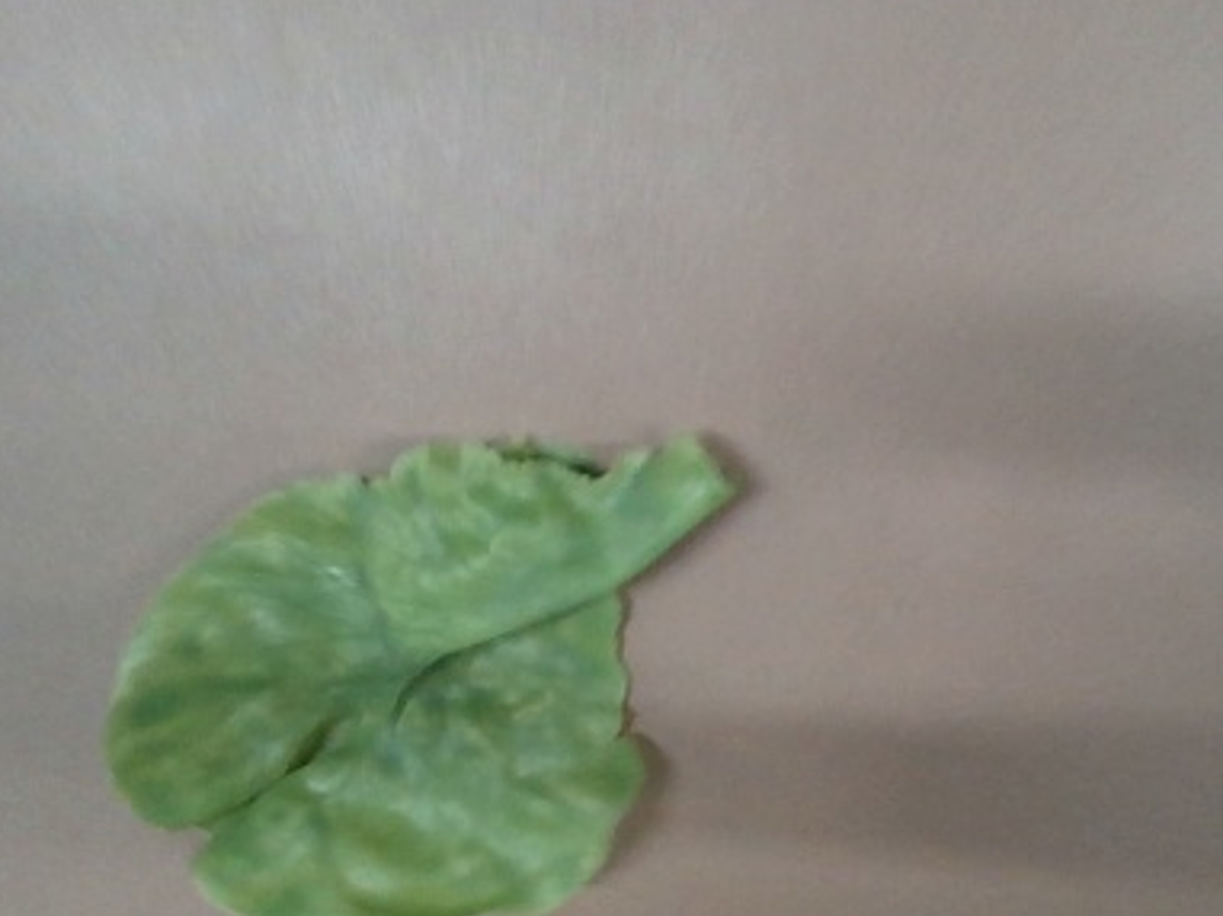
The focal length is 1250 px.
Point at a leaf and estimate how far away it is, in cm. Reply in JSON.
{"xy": [350, 687], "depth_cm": 26.1}
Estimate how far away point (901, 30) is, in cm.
22.5
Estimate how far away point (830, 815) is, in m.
0.27
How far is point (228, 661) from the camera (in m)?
0.25
